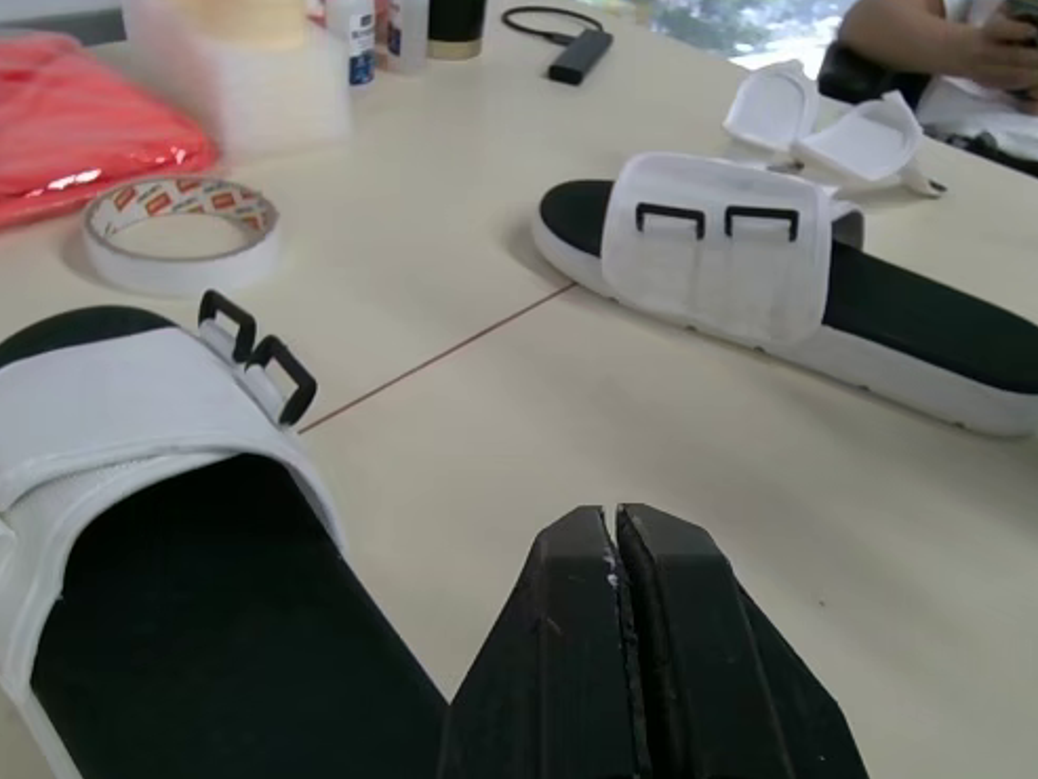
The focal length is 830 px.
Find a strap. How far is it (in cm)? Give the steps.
Pixel: (714, 247)
Edge pixels: (604, 226), (829, 271)
Span in pixels = sqrt((829 - 604)^2 + (271 - 226)^2) = 229 px
True span ≈ 10.1 cm
Distance from the camera = focal length * true span / span in pixels = 830 * 10.1 / 229 = 36.6 cm
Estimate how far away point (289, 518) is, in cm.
24.5
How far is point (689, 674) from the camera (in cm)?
6.5
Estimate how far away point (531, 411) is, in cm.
33.3
